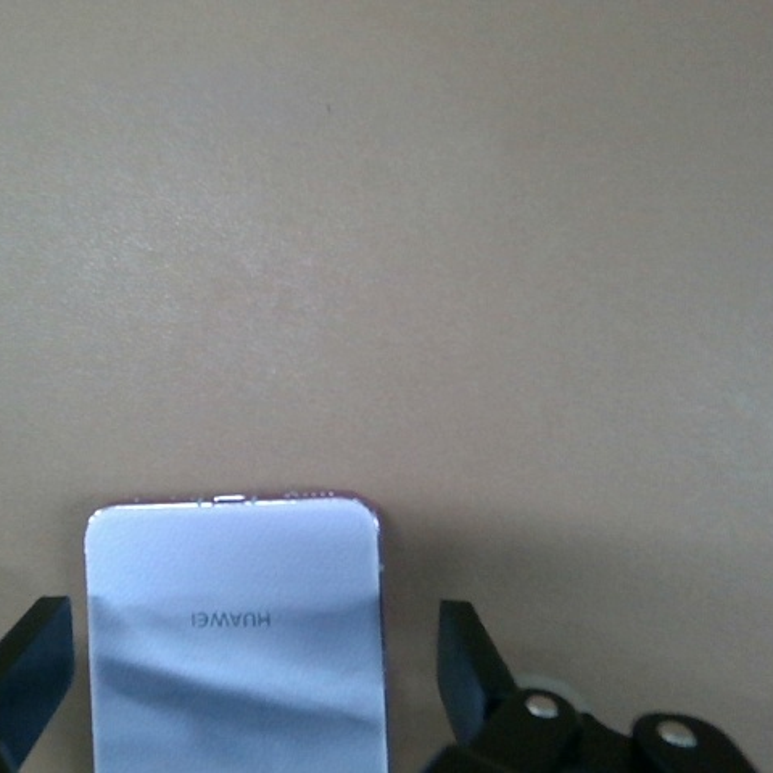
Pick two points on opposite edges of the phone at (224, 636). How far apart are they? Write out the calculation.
Real size ≈ 7.3 cm
Edges: (88, 641), (383, 631)
Apparent size = sqrt((383 - 88)^2 + (641 - 631)^2) = 295 px
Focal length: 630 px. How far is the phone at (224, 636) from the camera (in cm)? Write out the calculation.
Depth = focal length * real size / apparent size = 630 * 7.3 / 295 = 15.6 cm
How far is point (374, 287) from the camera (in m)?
0.175
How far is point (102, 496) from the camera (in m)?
0.173
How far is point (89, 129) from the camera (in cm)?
17.8
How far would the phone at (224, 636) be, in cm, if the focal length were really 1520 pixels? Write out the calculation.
Depth = focal length * real size / apparent size = 1520 * 7.3 / 295 = 37.6 cm
